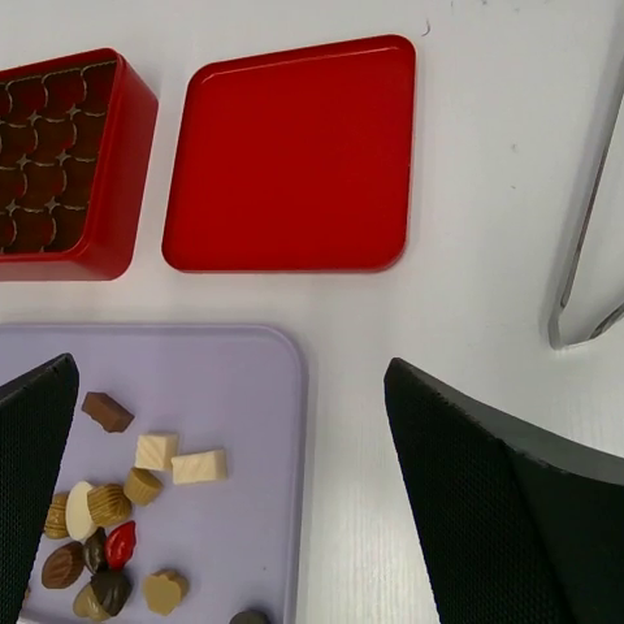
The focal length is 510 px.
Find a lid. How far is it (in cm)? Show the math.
Position in the image: (289, 156)
Opposite edges: (177, 153), (411, 153)
Span in pixels = 411 - 177 = 234 px
Real span ~ 19.0 cm
Distance from the camera = focal length * real span / span in pixels = 510 * 19.0 / 234 = 41.4 cm
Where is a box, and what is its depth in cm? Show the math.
Position in the image: (35, 267)
Opposite edges: (20, 280), (59, 57)
Span in pixels = sqrt((59 - 20)**2 + (280 - 57)**2) = 226 px
Real span ~ 19.4 cm
Distance from the camera = focal length * real span / span in pixels = 510 * 19.4 / 226 = 43.8 cm
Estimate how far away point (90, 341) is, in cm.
41.6
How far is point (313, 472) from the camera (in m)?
0.325
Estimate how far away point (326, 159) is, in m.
0.379
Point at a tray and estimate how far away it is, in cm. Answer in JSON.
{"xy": [250, 429], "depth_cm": 34.7}
